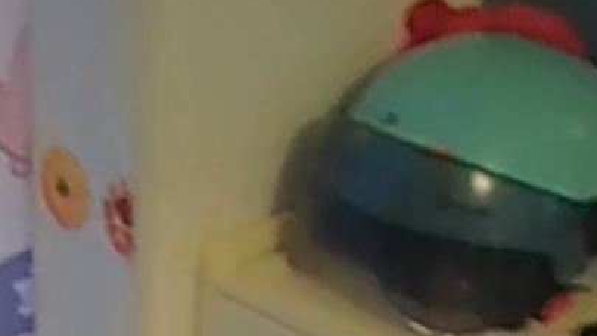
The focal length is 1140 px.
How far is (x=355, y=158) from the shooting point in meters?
0.767

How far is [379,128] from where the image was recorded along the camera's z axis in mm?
757

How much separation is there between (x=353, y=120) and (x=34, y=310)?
12.98 inches

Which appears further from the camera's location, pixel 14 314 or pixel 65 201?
pixel 14 314

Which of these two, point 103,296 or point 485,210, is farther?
point 103,296

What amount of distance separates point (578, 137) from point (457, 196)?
10.8 cm

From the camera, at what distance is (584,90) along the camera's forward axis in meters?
0.765

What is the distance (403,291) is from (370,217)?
0.223 ft

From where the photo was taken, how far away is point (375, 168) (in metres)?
0.757

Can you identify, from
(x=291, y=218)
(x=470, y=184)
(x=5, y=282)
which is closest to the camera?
(x=470, y=184)

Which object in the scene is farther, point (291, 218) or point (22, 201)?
point (22, 201)

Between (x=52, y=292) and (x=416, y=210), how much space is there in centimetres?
32.4

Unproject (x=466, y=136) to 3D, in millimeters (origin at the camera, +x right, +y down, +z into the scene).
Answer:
(110, -20, 769)

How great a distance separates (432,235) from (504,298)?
0.244 feet

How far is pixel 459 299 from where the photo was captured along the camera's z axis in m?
0.785

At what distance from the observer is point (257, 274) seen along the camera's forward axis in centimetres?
80.5

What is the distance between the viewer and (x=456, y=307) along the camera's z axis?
2.579ft

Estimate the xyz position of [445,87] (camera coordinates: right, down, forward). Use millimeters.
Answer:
(94, -51, 751)

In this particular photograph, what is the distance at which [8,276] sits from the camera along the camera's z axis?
87.6cm

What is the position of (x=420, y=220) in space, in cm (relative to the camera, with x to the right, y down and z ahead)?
(7.7, 3.3, 73.3)

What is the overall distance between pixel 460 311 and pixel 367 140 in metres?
0.135

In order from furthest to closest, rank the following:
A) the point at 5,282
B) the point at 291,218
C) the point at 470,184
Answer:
the point at 5,282 > the point at 291,218 > the point at 470,184

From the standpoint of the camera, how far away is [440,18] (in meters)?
0.858
